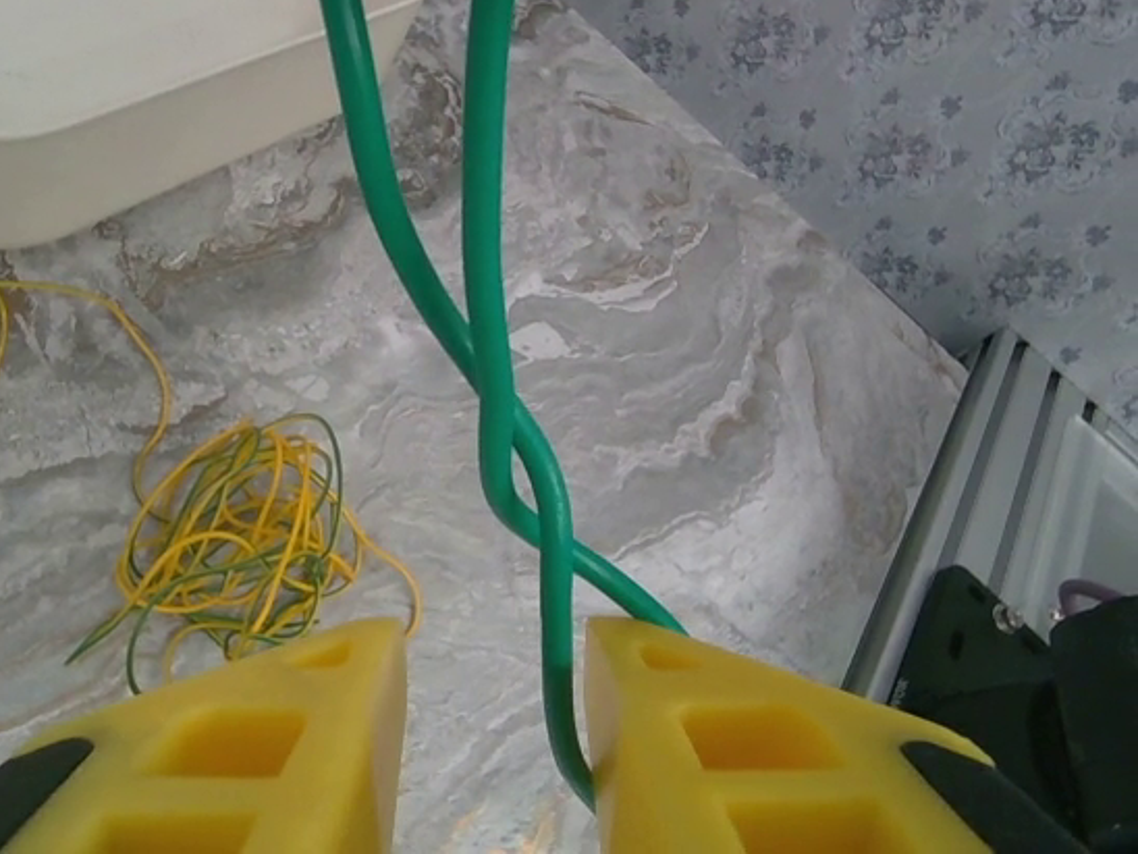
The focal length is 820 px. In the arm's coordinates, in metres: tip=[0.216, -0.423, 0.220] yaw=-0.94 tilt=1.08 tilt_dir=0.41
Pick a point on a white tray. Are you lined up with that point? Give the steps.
White tray: at (50, 38)
Spot straight below the gripper: (244, 807)
Gap right in the image: about -0.135 m
Gap up in the image: about 0.288 m
Image right, in the arm's axes = (cos(yaw), sin(yaw)) = (cos(-0.94), sin(-0.94)) = (0.590, -0.808)
Image up, in the arm's axes = (-sin(yaw), cos(yaw)) = (0.808, 0.590)
Move = gap right * image right + gap up * image up = -0.135 * (0.590, -0.808) + 0.288 * (0.808, 0.590) = (0.153, 0.279) m
Goal = tip + move = (0.216, -0.423) + (0.153, 0.279) = (0.369, -0.144) m
Distance to move = sqrt(0.153^2 + 0.279^2) = 0.318 m
Lined up (within 0.02 m)? 0.318 >= 0.02, so no
